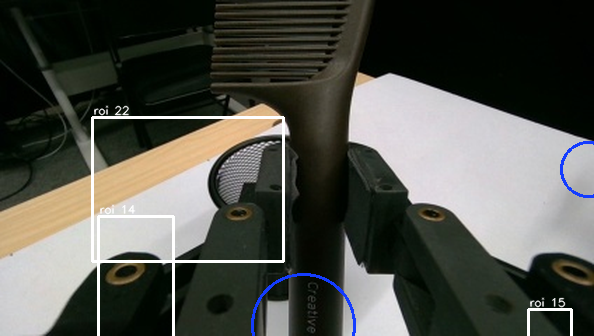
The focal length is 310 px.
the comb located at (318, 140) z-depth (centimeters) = 9.5
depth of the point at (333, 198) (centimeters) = 9.8
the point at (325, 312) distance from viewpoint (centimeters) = 10.0
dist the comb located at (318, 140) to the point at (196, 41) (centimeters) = 153.6
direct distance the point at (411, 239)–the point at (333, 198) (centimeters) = 3.3
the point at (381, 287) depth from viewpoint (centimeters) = 24.9
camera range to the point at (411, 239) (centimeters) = 6.9
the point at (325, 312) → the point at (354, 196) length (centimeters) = 4.1
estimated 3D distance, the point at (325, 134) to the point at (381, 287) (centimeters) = 19.8
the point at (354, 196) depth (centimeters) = 9.0
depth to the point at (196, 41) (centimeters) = 142.9
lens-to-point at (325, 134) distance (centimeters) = 9.5
